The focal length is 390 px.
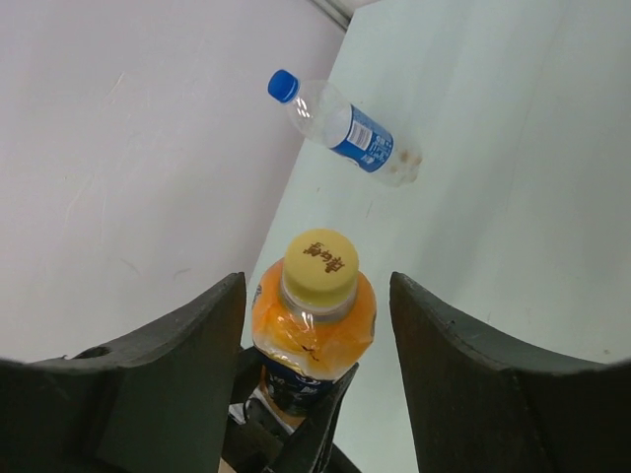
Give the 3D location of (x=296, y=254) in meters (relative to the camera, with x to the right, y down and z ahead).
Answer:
(-0.009, 0.006, 0.149)

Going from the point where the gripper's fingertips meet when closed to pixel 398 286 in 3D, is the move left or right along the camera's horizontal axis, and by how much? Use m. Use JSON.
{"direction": "right", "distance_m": 0.028}

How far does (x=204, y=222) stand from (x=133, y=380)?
722 millimetres

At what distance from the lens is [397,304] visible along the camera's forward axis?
0.132 metres

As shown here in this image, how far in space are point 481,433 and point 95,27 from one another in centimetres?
72.4

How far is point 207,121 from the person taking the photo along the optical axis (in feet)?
2.327

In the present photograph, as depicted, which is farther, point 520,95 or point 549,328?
point 520,95

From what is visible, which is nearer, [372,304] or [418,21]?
[372,304]

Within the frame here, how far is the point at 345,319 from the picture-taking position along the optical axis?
164mm

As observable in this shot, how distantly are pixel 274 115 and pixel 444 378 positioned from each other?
764mm

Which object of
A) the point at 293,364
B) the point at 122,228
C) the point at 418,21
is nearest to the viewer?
the point at 293,364

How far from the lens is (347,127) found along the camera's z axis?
1.443 feet

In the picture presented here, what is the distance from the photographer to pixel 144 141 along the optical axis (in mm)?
656

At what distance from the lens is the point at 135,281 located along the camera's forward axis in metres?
0.704

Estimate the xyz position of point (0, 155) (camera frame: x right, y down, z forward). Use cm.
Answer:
(-46.1, -12.1, 55.0)

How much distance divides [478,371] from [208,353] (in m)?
0.066

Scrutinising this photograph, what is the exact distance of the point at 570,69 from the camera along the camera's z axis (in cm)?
41.4

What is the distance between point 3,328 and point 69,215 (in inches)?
8.01

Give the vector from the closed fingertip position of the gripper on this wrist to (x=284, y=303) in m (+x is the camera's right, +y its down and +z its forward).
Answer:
(-0.013, 0.010, 0.009)

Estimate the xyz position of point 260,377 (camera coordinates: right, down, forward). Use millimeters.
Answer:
(-41, 96, 265)

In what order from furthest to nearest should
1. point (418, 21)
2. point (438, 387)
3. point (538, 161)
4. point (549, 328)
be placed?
point (418, 21) > point (538, 161) > point (549, 328) > point (438, 387)

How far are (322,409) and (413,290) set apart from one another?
0.157 m

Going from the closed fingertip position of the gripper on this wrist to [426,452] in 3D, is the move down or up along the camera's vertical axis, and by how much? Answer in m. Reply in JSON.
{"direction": "down", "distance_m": 0.038}

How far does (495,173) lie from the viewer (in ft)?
1.463

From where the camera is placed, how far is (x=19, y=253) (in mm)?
591

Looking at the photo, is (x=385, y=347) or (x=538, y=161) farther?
(x=385, y=347)

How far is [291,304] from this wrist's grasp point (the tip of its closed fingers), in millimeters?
15
